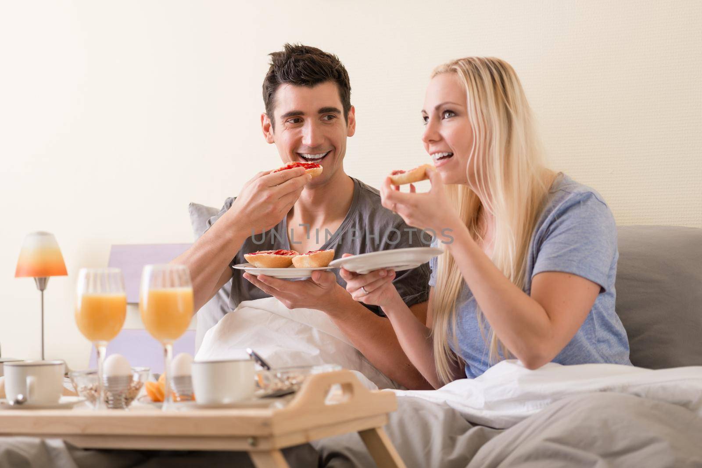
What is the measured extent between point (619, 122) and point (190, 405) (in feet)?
6.06

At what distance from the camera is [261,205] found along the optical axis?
2.12 metres

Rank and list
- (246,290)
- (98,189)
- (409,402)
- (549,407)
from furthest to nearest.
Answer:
(98,189), (246,290), (409,402), (549,407)

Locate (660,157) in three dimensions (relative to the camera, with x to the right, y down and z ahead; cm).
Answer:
(102, -25, 231)

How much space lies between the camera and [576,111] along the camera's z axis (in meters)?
2.41

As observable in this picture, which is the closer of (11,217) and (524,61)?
(524,61)

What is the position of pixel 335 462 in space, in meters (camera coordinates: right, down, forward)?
(-0.03, 0.42, 1.29)

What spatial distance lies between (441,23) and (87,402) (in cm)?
192

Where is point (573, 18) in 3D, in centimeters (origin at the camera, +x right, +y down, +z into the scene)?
(77, -75, 242)

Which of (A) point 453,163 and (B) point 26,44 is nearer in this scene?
(A) point 453,163

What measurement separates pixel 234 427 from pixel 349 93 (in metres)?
1.74

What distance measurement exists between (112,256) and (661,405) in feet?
8.07

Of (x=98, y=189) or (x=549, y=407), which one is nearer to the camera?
(x=549, y=407)

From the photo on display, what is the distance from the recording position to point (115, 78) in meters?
3.22

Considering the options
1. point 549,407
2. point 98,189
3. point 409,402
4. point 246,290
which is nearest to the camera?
point 549,407

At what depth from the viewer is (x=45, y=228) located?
333cm

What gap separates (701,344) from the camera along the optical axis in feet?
5.98

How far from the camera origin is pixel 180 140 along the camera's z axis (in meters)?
3.09

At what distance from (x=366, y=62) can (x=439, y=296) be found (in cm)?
120

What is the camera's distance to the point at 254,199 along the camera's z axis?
2.11m

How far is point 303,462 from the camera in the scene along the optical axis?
1.29m

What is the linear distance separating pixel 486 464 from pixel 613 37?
169 centimetres

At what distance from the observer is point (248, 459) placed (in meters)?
1.21
